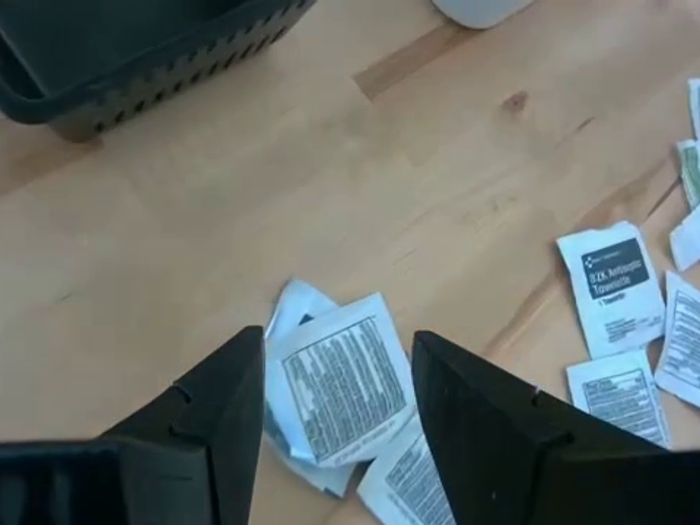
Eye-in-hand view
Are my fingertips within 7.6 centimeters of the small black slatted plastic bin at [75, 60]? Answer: No.
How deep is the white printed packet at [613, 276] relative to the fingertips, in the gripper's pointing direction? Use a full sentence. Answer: Ignoring sideways offset, the white printed packet at [613, 276] is ahead of the fingertips along the tool axis by 99 millimeters.
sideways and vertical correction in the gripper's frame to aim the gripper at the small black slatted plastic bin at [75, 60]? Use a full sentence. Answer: In the end effector's frame, pointing the fingers straight at the small black slatted plastic bin at [75, 60] calls for a shift of 83 millimeters to the left and 66 millimeters up.
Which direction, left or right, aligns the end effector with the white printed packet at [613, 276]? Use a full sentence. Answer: To reach the white printed packet at [613, 276], the hand has to go right.
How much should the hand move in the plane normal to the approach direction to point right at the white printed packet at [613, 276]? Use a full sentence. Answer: The sideways and vertical offset from the gripper's axis to the white printed packet at [613, 276] is 129 millimeters to the right and 20 millimeters down.
